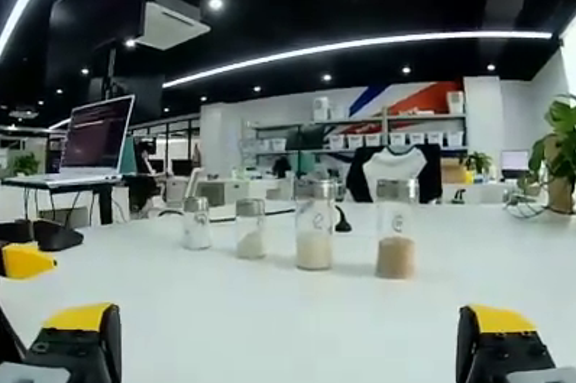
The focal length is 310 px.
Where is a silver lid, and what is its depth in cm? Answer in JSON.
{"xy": [397, 191], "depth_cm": 34.5}
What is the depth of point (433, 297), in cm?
27.8
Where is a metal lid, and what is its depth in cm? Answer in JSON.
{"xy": [194, 203], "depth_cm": 49.0}
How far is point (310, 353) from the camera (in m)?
0.20
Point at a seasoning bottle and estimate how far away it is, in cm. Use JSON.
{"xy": [313, 194], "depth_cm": 38.9}
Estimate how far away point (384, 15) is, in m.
3.50
